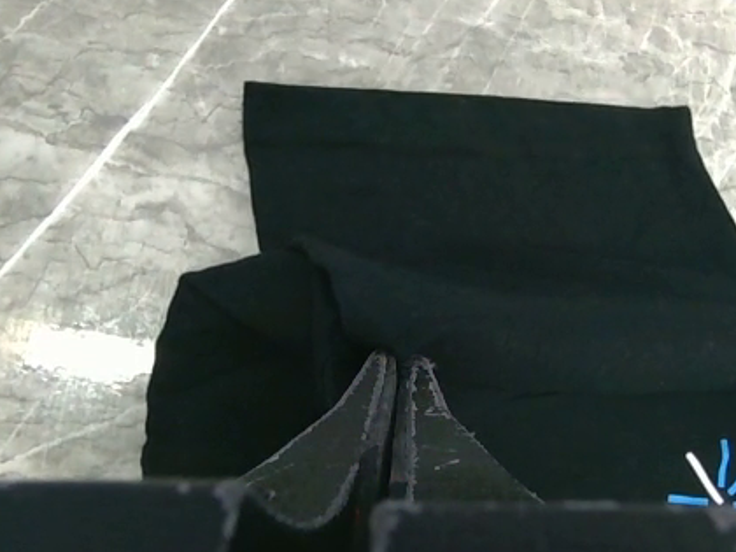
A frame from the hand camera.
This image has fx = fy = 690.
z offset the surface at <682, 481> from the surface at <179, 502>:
9.0 in
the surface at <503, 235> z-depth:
10.4 in
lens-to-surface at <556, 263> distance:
10.4 in
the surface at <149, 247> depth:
9.2 in
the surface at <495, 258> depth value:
10.2 in
